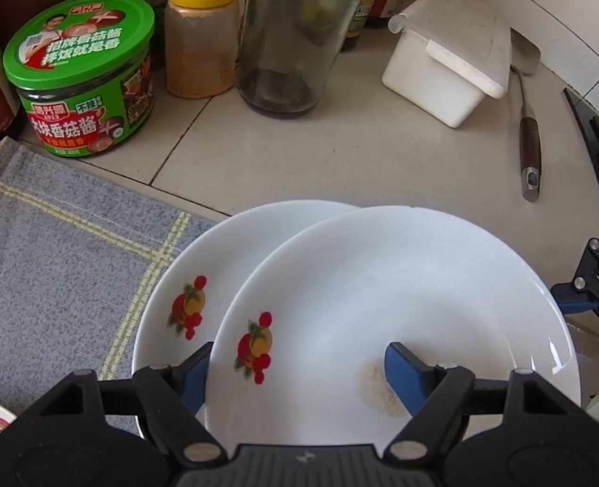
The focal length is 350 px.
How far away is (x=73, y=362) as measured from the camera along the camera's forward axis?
0.150 meters

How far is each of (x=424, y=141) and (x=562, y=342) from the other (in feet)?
0.662

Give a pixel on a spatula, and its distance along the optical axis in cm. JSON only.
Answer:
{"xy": [528, 136], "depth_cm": 30.5}

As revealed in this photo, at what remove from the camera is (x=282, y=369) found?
143 millimetres

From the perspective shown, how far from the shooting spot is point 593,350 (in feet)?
0.776

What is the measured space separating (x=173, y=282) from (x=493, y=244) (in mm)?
154

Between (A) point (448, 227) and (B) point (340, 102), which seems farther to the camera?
(B) point (340, 102)

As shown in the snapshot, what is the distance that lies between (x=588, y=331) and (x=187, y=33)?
41.6cm

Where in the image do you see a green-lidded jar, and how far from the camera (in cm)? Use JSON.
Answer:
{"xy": [83, 75], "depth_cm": 14.6}

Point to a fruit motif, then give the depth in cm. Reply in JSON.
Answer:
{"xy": [254, 349], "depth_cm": 13.6}

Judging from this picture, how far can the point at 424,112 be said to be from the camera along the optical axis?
29.7 cm

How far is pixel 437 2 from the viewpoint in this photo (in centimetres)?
28.5

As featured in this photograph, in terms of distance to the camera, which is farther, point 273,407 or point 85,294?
point 85,294

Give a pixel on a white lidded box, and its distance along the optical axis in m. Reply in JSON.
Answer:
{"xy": [445, 61], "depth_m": 0.234}

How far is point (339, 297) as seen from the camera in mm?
154

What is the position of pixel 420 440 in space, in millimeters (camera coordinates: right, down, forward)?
(24, 39, 59)

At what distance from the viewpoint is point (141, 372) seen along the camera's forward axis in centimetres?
8.8

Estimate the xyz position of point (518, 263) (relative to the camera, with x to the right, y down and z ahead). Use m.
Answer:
(0.109, 0.009, 0.151)

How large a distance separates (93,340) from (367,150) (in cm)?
22.4

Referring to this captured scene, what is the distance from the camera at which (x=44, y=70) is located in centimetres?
13.7

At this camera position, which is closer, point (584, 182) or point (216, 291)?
point (216, 291)
